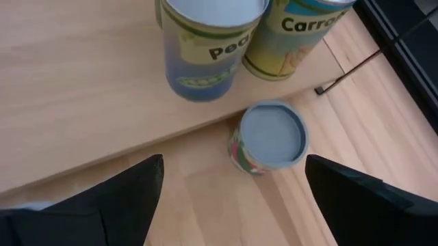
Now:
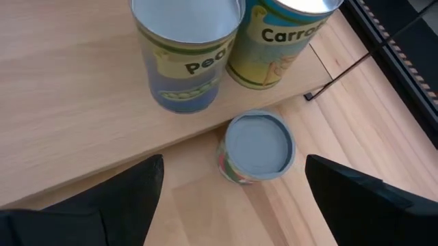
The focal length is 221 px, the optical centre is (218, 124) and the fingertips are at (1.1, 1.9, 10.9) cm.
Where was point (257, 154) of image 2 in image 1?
[271, 143]
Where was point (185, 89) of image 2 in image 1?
[205, 76]
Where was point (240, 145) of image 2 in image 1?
[254, 134]
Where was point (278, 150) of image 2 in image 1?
[291, 140]
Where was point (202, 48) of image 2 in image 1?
[227, 33]
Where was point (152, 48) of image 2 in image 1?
[178, 32]
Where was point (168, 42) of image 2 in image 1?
[194, 25]
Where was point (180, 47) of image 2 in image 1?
[206, 31]
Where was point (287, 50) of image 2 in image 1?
[306, 40]
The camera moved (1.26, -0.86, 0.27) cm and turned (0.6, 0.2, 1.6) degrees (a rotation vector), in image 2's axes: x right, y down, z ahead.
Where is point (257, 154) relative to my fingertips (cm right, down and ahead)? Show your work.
Match in image 1: (271, 143)
Lens distortion: small
Corrected for the turn = (271, 143) rotated by (-0.6, -0.2, -1.6) degrees = (271, 144)
Parallax in x = 271 - 257 = 14 px
Pixels from centre = 271 - 218 = 53 px
Depth = (focal length * move right - pixels from centre * move ahead) / parallax = (221 * 1.26 - 53 * 0.27) / 14 = (278.46 - 14.31) / 14 = 264.15 / 14 = 18.9 cm
Right of the camera = (x - centre x) * depth / focal length = (257 - 218) * 18.9 / 221 = 3.3 cm
Down from the camera = (y - centre y) * depth / focal length = (154 - 124) * 18.9 / 221 = 2.6 cm
Offset = (right, down, depth) - fingertips = (3.3, 2.6, 18.9) - (1.1, 1.9, 10.9) = (2.2, 0.7, 8.0) cm
Between the fingers? no
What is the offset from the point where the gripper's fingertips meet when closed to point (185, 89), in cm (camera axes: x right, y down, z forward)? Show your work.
Match in image 1: (205, 76)
Lens distortion: small
Corrected for the turn = (205, 76) rotated by (-0.6, -0.2, -1.6) degrees = (203, 79)
Parallax in x = 203 - 185 = 18 px
Pixels from centre = 203 - 218 = -15 px
Depth = (focal length * move right - pixels from centre * move ahead) / parallax = (221 * 1.26 - (-15) * 0.27) / 18 = (278.46 - (-4.05)) / 18 = 282.51 / 18 = 15.7 cm
Right of the camera = (x - centre x) * depth / focal length = (185 - 218) * 15.7 / 221 = -2.3 cm
Down from the camera = (y - centre y) * depth / focal length = (89 - 124) * 15.7 / 221 = -2.5 cm
Offset = (right, down, depth) - fingertips = (-2.3, -2.5, 15.7) - (1.1, 1.9, 10.9) = (-3.4, -4.4, 4.8) cm
Between the fingers? no
